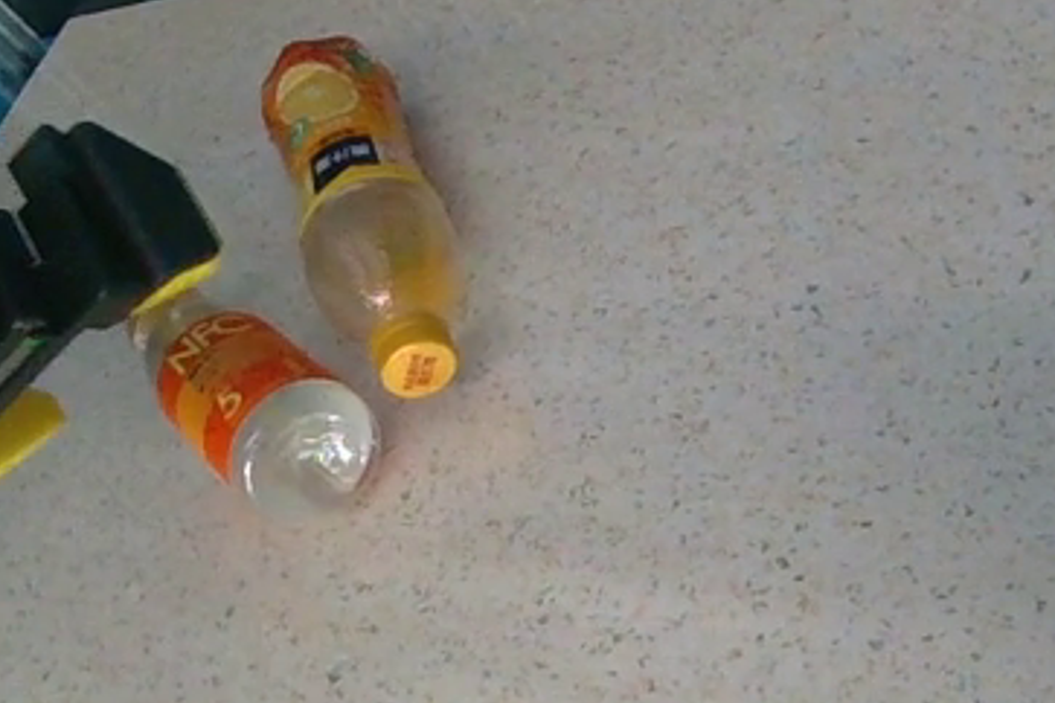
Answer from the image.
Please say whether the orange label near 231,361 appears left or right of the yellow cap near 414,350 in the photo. left
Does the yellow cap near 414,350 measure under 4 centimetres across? yes
